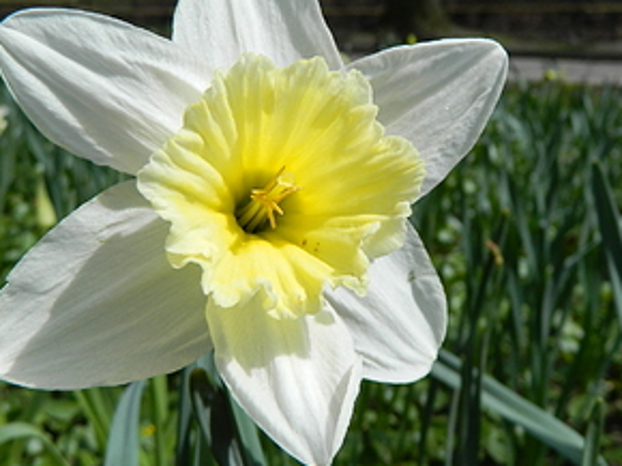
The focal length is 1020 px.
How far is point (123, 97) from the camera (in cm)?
17.7
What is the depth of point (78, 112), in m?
0.17
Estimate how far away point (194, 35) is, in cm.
18.5
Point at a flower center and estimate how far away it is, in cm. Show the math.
Location: (297, 151)
Endpoints: (159, 215), (417, 151)
Size in pixels = sqrt((417 - 159)^2 + (215 - 151)^2) = 266 px
Actual size ≈ 4.8 cm
Depth = focal length * actual size / size in pixels = 1020 * 4.8 / 266 = 18.4 cm
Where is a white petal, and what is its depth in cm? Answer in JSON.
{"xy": [97, 303], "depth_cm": 17.2}
